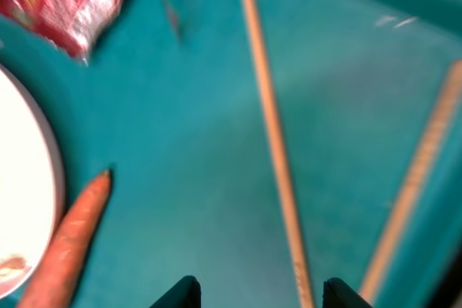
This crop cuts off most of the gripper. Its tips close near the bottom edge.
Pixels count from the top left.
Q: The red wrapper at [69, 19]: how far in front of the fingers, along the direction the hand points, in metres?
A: approximately 0.128 metres
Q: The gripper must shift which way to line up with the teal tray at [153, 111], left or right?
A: left
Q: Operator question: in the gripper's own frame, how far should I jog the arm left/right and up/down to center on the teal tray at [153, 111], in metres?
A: left by 0.066 metres, up by 0.024 metres
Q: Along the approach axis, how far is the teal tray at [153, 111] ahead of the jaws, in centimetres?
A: approximately 12.4 centimetres
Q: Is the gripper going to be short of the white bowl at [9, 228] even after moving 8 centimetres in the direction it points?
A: yes
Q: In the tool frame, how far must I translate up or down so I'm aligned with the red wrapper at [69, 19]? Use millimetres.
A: up by 75 millimetres
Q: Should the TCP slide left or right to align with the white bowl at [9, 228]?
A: left
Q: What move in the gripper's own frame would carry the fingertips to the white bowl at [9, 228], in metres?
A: left by 0.172 metres, down by 0.053 metres, forward by 0.112 metres
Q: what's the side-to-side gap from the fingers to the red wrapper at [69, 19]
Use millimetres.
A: left by 107 millimetres
